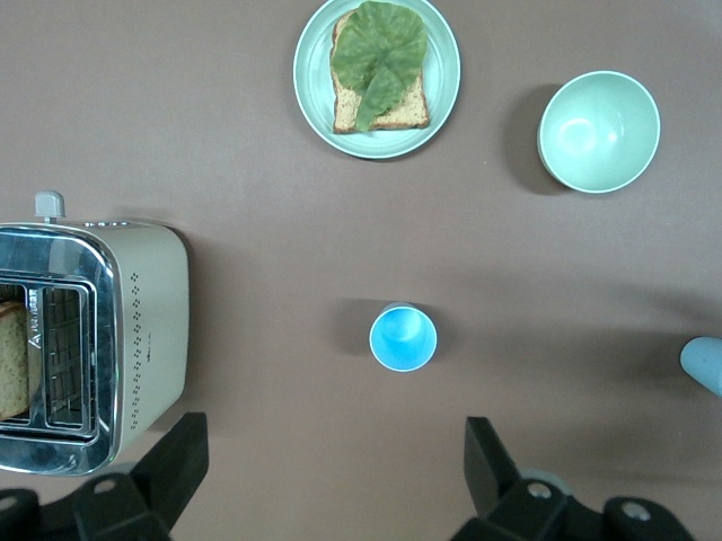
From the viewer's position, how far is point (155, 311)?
47.9 centimetres

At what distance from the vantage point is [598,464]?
606mm

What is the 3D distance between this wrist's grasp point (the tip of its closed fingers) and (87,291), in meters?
0.349

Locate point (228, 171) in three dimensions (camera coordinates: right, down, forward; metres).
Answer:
(-0.176, -0.134, 0.564)

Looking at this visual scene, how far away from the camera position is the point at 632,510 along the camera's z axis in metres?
0.097

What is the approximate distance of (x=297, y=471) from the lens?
2.031ft

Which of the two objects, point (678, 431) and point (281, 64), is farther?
point (678, 431)

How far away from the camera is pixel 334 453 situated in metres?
0.614

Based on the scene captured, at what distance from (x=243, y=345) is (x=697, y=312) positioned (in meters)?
0.609

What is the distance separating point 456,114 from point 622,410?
0.458 metres

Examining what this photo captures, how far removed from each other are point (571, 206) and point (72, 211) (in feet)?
2.145

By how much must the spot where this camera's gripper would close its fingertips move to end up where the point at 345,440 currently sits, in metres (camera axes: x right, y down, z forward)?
(-0.016, 0.169, 0.446)

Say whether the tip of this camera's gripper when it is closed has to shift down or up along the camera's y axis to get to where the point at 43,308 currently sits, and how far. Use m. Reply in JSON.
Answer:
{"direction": "up", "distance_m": 0.031}

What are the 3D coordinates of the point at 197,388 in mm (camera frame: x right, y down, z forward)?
(-231, 157, 605)

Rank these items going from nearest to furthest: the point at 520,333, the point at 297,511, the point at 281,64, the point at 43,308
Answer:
the point at 43,308 < the point at 281,64 < the point at 520,333 < the point at 297,511

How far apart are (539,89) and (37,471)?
27.65 inches

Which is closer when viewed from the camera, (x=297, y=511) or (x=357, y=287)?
(x=357, y=287)

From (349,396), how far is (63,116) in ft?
1.719

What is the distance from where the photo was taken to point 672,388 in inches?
23.18

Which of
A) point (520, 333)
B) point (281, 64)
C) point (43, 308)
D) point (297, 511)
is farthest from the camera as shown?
point (297, 511)

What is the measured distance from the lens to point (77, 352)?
458mm

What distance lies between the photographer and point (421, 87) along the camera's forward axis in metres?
0.526

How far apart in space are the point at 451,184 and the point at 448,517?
469 mm

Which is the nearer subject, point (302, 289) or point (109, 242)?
point (109, 242)

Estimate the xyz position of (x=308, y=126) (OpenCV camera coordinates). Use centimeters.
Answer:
(-7.1, -18.9, 55.4)

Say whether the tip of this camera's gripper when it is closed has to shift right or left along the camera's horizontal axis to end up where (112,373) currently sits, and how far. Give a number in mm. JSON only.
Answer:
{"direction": "left", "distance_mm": 233}

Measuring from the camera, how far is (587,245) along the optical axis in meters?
0.565
